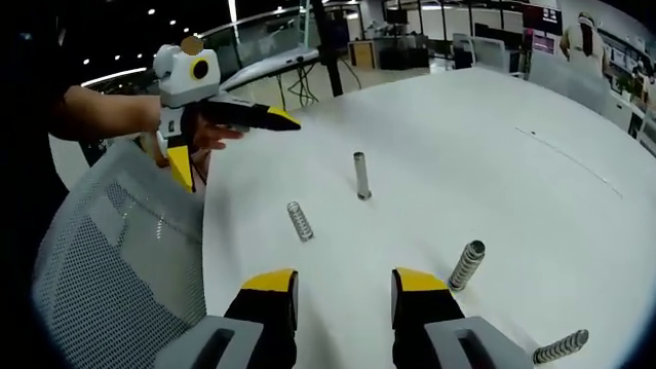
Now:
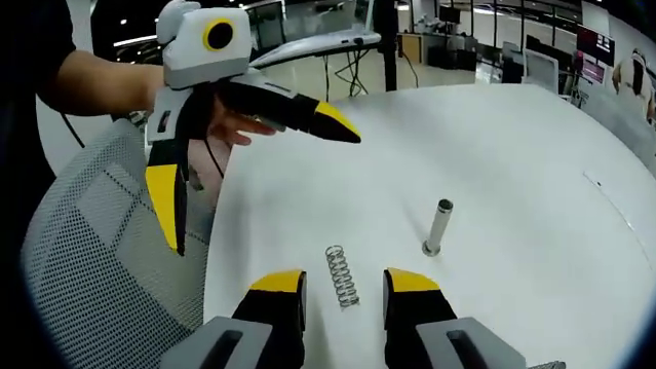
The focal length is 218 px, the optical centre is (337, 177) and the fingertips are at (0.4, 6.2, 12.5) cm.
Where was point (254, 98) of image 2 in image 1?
[226, 112]
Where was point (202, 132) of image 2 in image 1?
[193, 138]
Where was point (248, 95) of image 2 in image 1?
[222, 109]
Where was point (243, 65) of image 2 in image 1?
[216, 88]
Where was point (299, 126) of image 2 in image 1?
[258, 125]
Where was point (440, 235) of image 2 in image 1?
[367, 181]
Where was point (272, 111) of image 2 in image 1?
[239, 118]
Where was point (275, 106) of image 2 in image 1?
[241, 116]
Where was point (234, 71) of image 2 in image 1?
[210, 93]
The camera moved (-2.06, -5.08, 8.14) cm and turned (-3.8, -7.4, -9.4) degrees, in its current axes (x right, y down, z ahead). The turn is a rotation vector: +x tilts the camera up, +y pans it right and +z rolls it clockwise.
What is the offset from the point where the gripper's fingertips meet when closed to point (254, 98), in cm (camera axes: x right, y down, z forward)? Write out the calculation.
In image 1: (226, 112)
Lens distortion: too large to triangulate
Depth by eye: about 17.3 cm
Right of the camera: about -7.3 cm
Down from the camera: about -6.9 cm
From the fingertips = (right, down, depth) - fingertips = (-7.3, -6.9, 17.3) - (0.4, 6.2, 12.5) = (-7.7, -13.1, 4.8) cm
Is that point where the fingertips would close? no
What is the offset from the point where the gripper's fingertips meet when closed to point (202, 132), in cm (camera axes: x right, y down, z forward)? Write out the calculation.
In image 1: (193, 138)
Lens distortion: too large to triangulate
Depth by eye: about 18.4 cm
Right of the camera: about -13.4 cm
Down from the camera: about -4.5 cm
From the fingertips = (right, down, depth) - fingertips = (-13.4, -4.5, 18.4) - (0.4, 6.2, 12.5) = (-13.8, -10.7, 5.9) cm
Is that point where the fingertips would close? no
